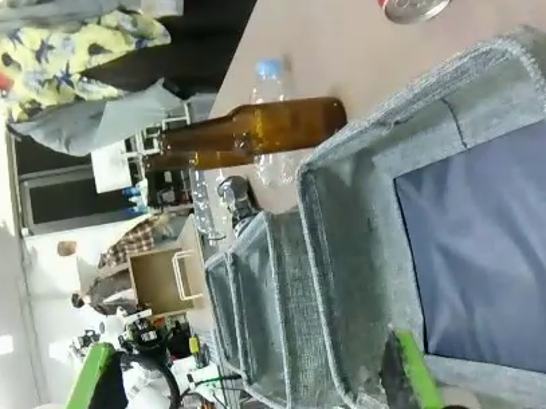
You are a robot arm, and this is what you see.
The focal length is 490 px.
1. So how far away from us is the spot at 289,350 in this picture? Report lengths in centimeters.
Approximately 47 centimeters.
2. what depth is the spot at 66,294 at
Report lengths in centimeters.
About 524 centimeters from the camera.
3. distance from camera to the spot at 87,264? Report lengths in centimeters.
It's 529 centimeters away.
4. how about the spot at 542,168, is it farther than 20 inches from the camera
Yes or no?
No
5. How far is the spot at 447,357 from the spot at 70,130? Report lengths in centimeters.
Around 142 centimeters, point to point.
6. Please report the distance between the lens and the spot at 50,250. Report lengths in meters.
About 5.40 meters from the camera.
